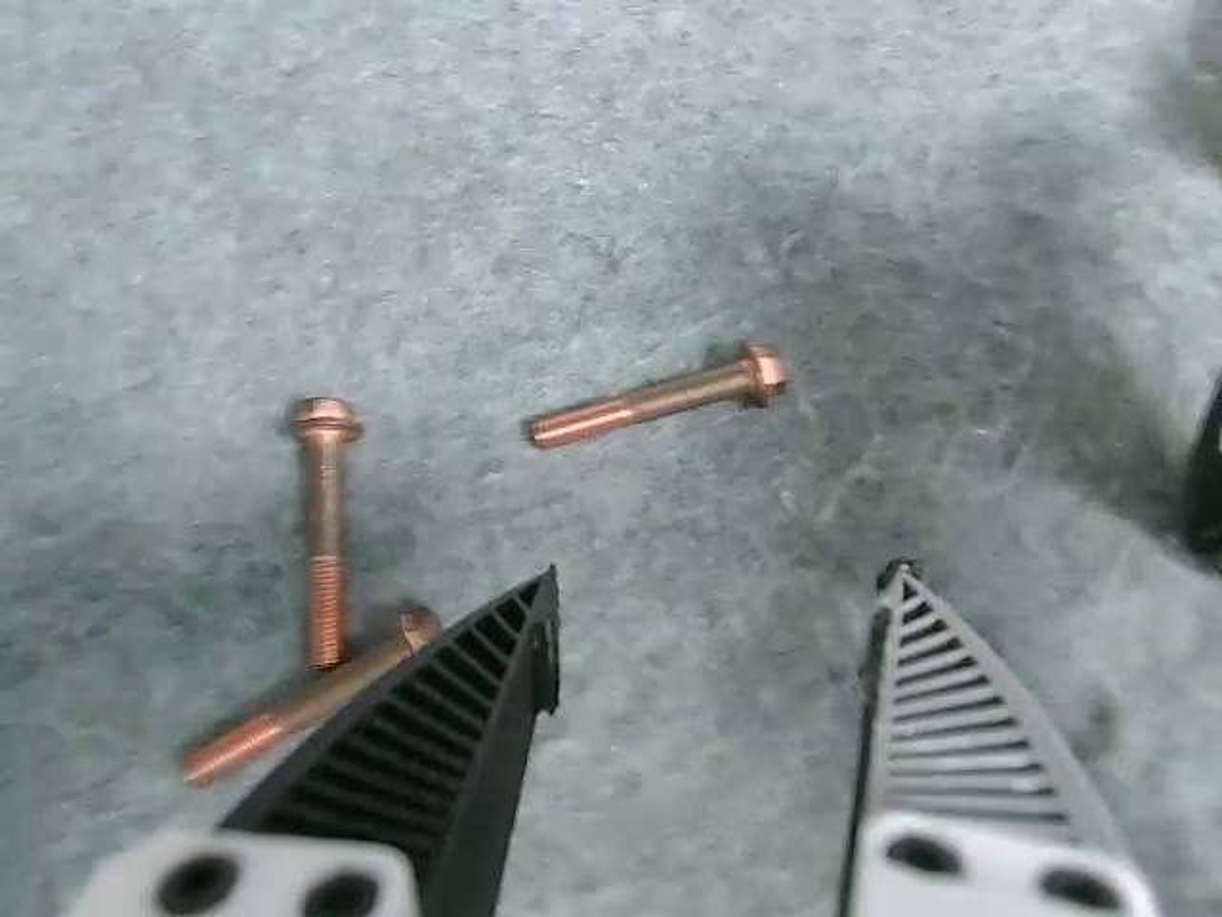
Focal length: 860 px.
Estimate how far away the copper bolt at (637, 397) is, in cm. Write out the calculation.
True size ≈ 7.7 cm
Opposite edges: (523, 420), (783, 369)
Size in pixels = √((783 − 523)² + (420 − 369)²) = 265 px
Depth = focal length × true size ÷ size in pixels = 860 × 7.7 ÷ 265 = 25.0 cm
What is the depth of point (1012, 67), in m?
0.294
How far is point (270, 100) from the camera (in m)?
0.293
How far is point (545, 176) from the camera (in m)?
0.283
